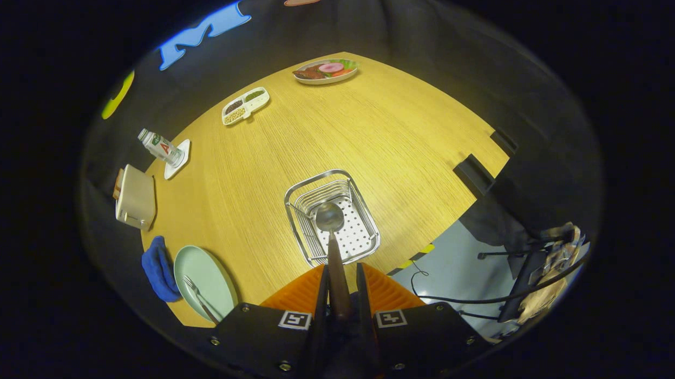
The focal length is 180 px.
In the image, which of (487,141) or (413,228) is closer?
(413,228)

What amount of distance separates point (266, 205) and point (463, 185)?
355 millimetres

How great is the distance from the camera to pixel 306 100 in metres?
0.42

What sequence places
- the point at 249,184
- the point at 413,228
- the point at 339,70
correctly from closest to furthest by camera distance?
the point at 413,228
the point at 249,184
the point at 339,70

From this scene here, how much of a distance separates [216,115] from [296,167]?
504 mm

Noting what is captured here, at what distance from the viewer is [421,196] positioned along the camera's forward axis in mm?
265

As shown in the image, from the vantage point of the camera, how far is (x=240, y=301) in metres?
0.21

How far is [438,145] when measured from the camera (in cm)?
30.4

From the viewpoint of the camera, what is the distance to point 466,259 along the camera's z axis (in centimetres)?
87.6

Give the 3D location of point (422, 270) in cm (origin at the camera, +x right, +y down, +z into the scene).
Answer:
(53.2, 58.0, 91.2)

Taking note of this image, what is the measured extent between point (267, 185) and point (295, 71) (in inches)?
19.27

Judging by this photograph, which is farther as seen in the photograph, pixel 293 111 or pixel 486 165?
pixel 293 111

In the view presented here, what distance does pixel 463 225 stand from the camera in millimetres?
990

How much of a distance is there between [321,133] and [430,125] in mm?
239

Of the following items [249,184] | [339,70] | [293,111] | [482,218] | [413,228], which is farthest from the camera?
[482,218]

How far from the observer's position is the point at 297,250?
24.9 centimetres

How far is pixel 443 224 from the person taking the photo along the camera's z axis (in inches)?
9.41

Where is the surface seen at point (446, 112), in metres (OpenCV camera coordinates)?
(0.271, -0.228, 0.346)

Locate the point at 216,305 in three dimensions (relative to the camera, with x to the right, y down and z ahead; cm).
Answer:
(-23.8, 24.9, 20.5)

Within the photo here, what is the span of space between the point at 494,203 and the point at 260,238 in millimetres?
1127

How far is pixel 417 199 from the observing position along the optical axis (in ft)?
0.86

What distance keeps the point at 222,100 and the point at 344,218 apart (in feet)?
2.52

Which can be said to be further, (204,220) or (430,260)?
(430,260)
